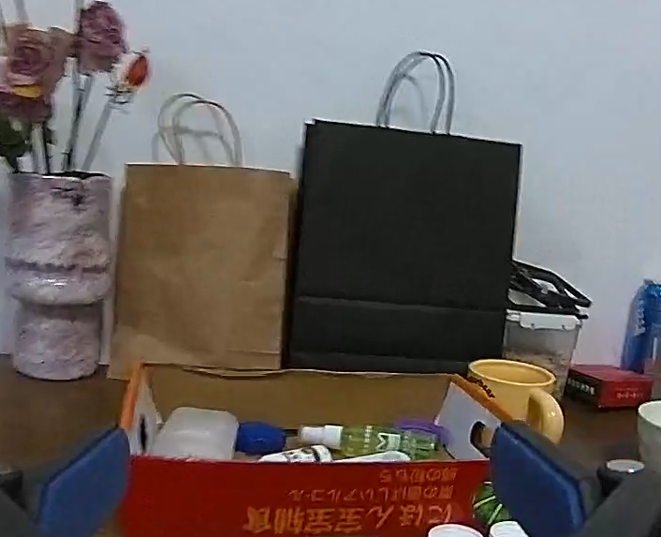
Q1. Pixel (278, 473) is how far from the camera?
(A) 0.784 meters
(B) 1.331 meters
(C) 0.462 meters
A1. C

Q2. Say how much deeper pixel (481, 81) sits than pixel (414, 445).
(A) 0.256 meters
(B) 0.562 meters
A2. A

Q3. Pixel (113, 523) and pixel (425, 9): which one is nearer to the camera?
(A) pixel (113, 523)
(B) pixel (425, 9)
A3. A

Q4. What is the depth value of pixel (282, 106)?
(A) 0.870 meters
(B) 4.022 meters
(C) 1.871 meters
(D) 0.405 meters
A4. A

